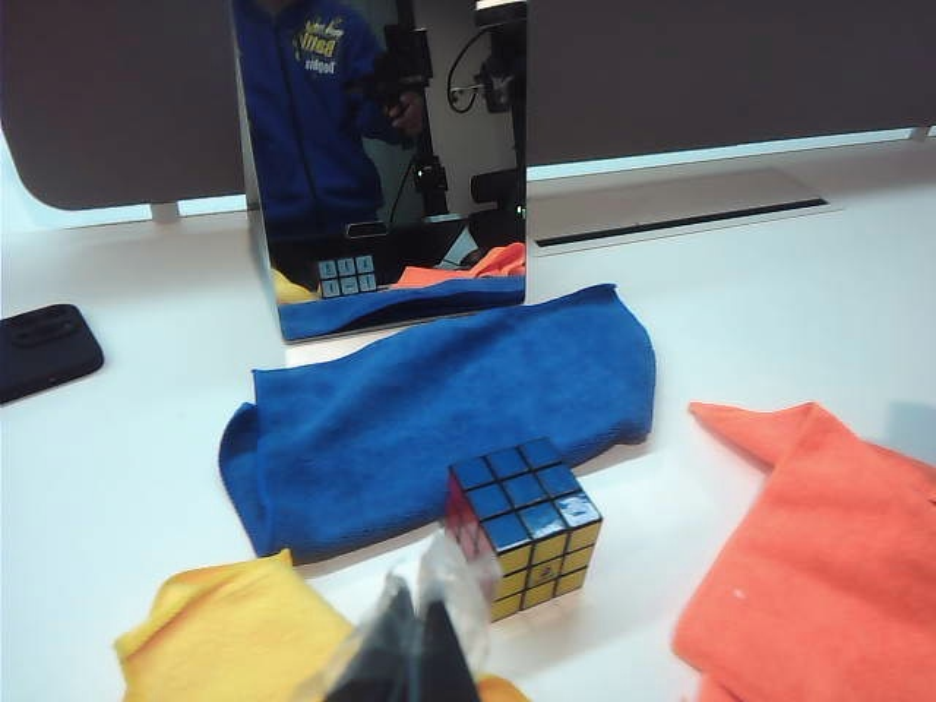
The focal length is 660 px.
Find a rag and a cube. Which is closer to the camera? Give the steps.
Rag: pixel (440, 411), depth: about 43.3 cm
Cube: pixel (525, 524), depth: about 30.7 cm
Comparison: 30.7 < 43.3
Closer: cube
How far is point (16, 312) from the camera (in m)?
0.492
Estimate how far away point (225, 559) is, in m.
0.347
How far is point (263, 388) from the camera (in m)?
0.435
